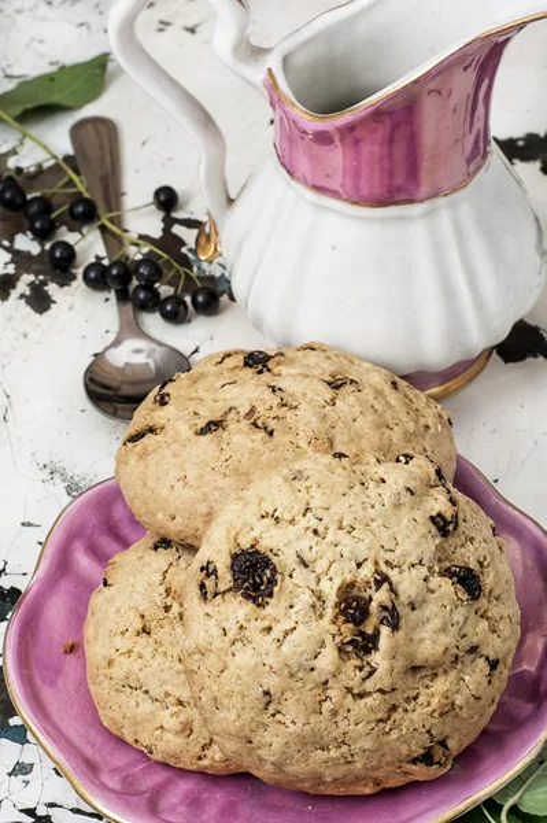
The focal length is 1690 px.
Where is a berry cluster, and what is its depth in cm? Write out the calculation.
Location: (150, 288)
Opposite edges: (54, 244), (217, 310)
Apparent size = sqrt((217 - 54)^2 + (310 - 244)^2) = 176 px
Real size: about 5.8 cm
Depth = focal length * real size / apparent size = 1690 * 5.8 / 176 = 55.7 cm
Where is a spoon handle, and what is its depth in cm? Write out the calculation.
Location: (106, 191)
Opposite edges: (89, 117), (130, 331)
Apparent size = sqrt((130 - 89)^2 + (331 - 117)^2) = 218 px
Real size: about 7.8 cm
Depth = focal length * real size / apparent size = 1690 * 7.8 / 218 = 60.5 cm
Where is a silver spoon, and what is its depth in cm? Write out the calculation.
Location: (130, 342)
Opposite edges: (95, 117), (130, 416)
Apparent size = sqrt((130 - 95)^2 + (416 - 117)^2) = 301 px
Real size: about 9.6 cm
Depth = focal length * real size / apparent size = 1690 * 9.6 / 301 = 53.9 cm
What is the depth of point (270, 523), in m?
0.411
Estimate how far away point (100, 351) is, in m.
0.550
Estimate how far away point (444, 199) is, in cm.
47.5
